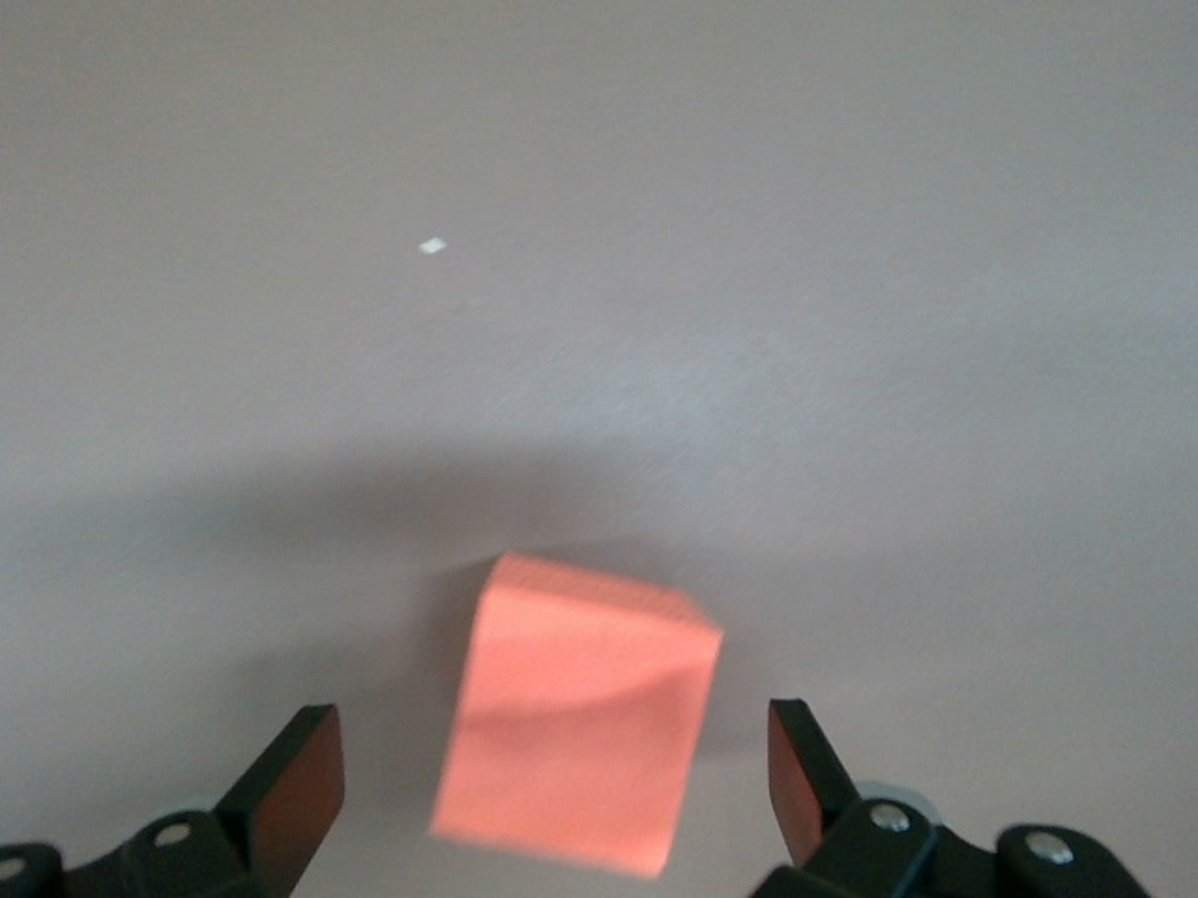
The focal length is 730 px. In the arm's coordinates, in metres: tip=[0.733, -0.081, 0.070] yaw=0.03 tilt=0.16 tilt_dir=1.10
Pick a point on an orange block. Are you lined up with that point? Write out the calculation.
Orange block: at (588, 665)
Where the gripper would land: (554, 687)
Offset right in the image ~ 0.009 m
Offset up in the image ~ 0.005 m
Image right, in the arm's axes = (cos(yaw), sin(yaw)) = (cos(0.03), sin(0.03)) = (1.000, 0.030)
Image up, in the arm's axes = (-sin(yaw), cos(yaw)) = (-0.030, 1.000)
Move = offset right * image right + offset up * image up = 0.009 * (1.000, 0.030) + 0.005 * (-0.030, 1.000) = (0.009, 0.005) m
Goal = tip + move = (0.733, -0.081) + (0.009, 0.005) = (0.742, -0.076) m
Length of the move = sqrt(0.009**2 + 0.005**2) = 0.010 m
Lined up (within 0.02 m)? 0.010 < 0.02, so yes
